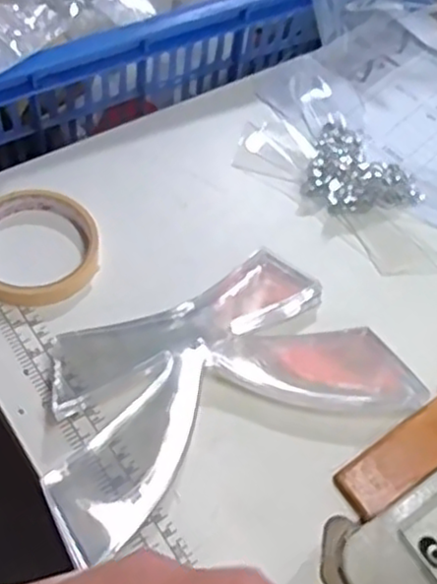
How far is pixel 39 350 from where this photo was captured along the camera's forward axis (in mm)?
457

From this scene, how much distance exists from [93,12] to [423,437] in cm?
44.9

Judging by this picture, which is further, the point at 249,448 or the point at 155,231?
the point at 155,231

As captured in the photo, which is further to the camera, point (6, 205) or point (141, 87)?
point (141, 87)

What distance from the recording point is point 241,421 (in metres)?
0.446

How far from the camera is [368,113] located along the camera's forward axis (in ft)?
2.006

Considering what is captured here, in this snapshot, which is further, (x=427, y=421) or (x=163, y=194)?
(x=163, y=194)

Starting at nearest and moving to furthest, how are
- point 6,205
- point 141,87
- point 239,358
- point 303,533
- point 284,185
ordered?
point 303,533 → point 239,358 → point 6,205 → point 284,185 → point 141,87

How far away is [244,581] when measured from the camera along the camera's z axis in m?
0.262

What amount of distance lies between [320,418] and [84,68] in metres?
0.320

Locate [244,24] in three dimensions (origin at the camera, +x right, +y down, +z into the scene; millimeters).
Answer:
(22, -225, 600)

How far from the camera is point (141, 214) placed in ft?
1.696

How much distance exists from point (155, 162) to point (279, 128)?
4.31 inches

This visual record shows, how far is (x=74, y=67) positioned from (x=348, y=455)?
34.9 centimetres

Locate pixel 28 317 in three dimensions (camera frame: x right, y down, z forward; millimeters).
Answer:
(-125, 17, 468)

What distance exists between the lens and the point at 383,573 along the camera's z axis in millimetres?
401

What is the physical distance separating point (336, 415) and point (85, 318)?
6.88 inches

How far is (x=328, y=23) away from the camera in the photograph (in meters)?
0.637

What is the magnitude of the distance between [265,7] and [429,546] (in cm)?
43.6

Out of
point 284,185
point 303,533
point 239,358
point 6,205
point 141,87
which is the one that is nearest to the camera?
point 303,533

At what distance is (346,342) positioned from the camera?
0.481 meters

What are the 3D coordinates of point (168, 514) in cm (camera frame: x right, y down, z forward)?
(-2.8, 12.7, 40.9)

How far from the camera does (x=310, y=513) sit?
16.55 inches
